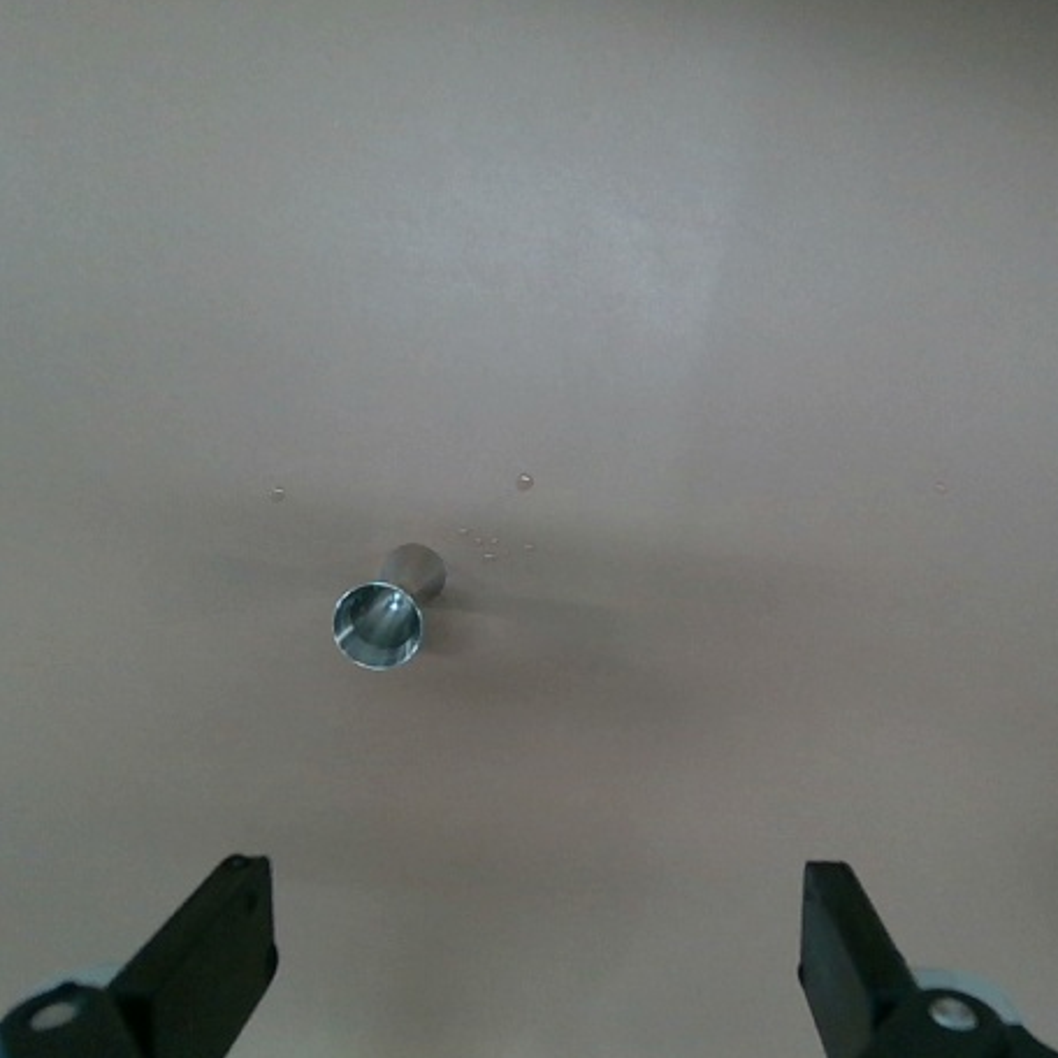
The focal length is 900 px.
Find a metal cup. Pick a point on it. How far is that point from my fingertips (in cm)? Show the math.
Where the fingertips would meet: pixel (544, 873), depth ≈ 16.4 cm
Metal cup: pixel (377, 618), depth ≈ 49.2 cm
Ahead = object depth - fingertip depth = 49.2 - 16.4 = 32.8 cm
Right of the fingertips ≈ -11.2 cm
Down from the fingertips ≈ -1.6 cm
Distance = sqrt(ahead^2 + right^2 + down^2) = sqrt(32.8^2 + (-11.2)^2 + (-1.6)^2) = 34.7 cm
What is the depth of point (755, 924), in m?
0.645
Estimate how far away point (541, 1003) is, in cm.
64.8
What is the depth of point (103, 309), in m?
0.545
